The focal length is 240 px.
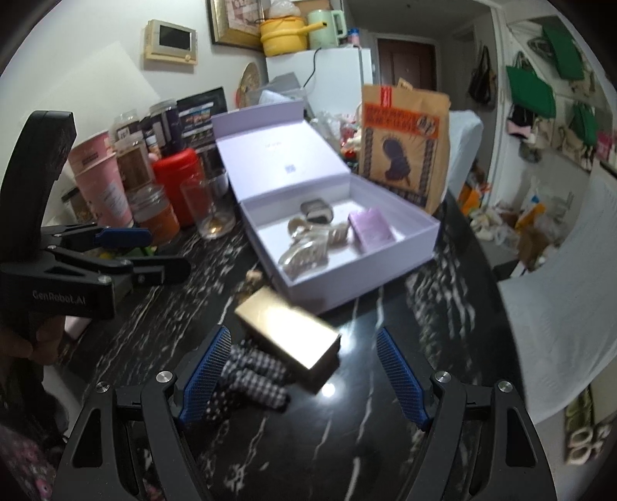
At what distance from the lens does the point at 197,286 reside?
318 millimetres

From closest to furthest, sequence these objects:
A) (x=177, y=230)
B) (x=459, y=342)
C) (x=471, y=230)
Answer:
1. (x=459, y=342)
2. (x=471, y=230)
3. (x=177, y=230)

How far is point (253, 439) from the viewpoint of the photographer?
0.530 ft

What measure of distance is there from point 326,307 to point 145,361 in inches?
9.07

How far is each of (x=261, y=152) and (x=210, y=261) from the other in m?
0.24

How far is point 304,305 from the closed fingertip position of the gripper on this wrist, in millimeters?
115

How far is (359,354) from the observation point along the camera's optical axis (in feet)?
0.72

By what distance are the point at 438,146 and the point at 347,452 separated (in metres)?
0.41

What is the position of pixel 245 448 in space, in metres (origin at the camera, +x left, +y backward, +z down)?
(0.051, -0.155, 0.160)

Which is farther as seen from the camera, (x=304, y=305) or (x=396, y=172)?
(x=396, y=172)

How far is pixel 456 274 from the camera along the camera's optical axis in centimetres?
28.5

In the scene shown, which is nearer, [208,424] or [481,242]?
[208,424]

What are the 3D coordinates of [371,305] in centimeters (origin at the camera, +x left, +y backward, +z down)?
(-7.9, -26.5, 5.0)

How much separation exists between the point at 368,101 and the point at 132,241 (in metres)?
0.40

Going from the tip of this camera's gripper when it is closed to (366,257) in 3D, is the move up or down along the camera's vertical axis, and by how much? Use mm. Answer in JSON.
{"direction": "up", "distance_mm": 43}

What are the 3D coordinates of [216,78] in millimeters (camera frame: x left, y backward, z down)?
(342, -675, -721)

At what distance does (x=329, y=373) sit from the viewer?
8.20 inches

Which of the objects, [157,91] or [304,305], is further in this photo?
[157,91]

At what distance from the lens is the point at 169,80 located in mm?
476

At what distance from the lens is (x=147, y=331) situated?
0.26 meters

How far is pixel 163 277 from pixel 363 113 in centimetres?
39.9

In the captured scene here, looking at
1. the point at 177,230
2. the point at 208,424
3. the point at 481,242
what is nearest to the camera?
the point at 208,424

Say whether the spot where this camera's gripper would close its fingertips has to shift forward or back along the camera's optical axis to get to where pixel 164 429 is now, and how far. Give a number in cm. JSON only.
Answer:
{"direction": "back", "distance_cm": 8.2}

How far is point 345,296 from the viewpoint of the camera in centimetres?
26.6

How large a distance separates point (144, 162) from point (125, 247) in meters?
0.26

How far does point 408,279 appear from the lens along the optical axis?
289 mm

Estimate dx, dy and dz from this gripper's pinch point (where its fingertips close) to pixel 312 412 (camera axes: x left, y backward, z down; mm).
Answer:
(-7, -51, 95)
